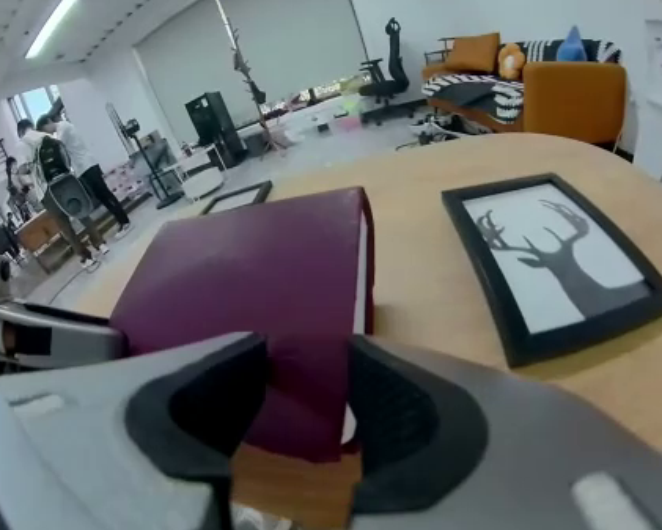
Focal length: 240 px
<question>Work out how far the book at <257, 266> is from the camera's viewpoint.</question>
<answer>about 12.9 cm</answer>
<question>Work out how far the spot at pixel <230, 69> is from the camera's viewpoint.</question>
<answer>about 261.4 cm</answer>
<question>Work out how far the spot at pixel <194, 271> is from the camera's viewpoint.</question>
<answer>about 13.9 cm</answer>
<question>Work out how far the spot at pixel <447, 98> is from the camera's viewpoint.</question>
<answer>about 145.5 cm</answer>
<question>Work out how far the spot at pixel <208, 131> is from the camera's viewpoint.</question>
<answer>about 264.0 cm</answer>
